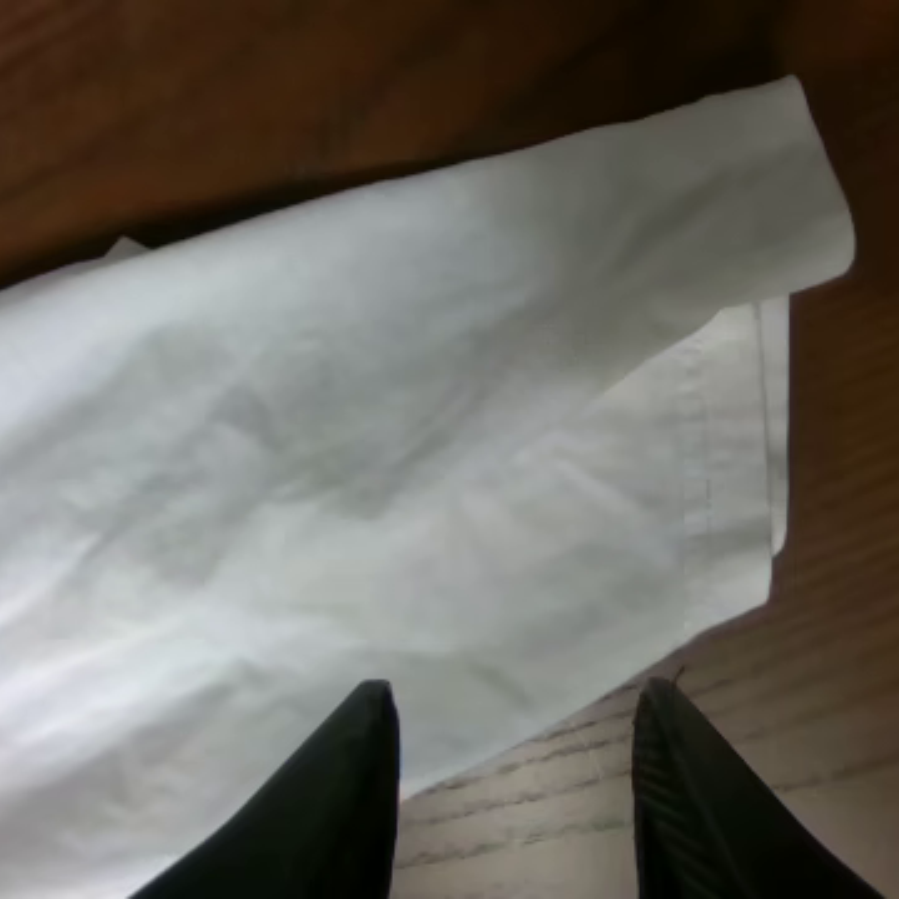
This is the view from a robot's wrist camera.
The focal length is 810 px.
Is the white cloth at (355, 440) less than 20 cm from where the fingers end?
Yes

